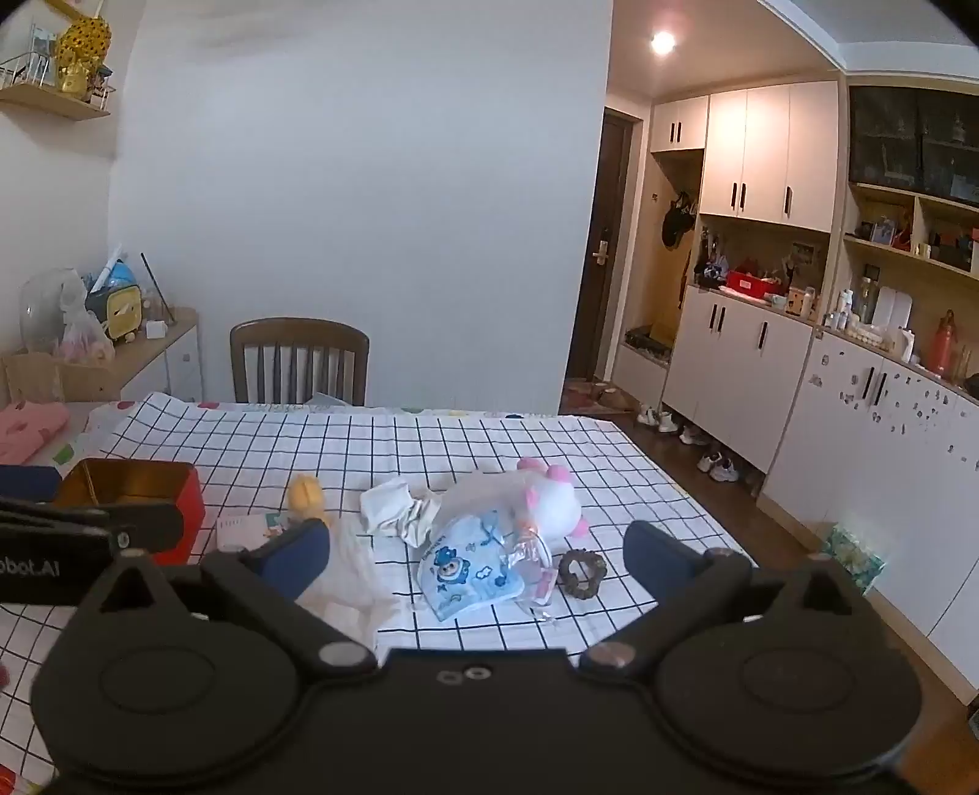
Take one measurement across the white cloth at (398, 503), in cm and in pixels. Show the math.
Real size ≈ 6.5 cm
Opposite edges: (389, 535), (406, 482)
Size in pixels = sqrt((406 - 389)^2 + (535 - 482)^2) = 56 px
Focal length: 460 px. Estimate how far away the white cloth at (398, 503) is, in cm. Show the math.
Distance = focal length * real size / size in pixels = 460 * 6.5 / 56 = 53.4 cm
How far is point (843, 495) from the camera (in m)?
1.54
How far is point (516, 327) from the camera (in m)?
1.54
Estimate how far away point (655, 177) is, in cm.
284.8
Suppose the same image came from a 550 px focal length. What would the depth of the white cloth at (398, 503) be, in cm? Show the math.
Distance = focal length * real size / size in pixels = 550 * 6.5 / 56 = 63.8 cm
